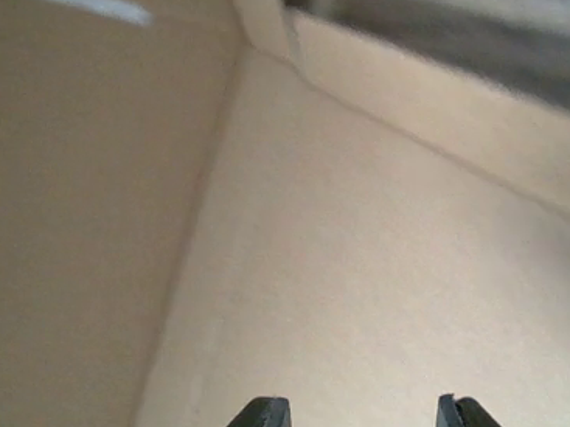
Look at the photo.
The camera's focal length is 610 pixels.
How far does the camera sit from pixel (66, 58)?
0.159 m
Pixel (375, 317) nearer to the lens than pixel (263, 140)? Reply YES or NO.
YES
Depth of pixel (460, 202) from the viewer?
0.145 m
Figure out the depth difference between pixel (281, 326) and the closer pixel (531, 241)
0.065 m
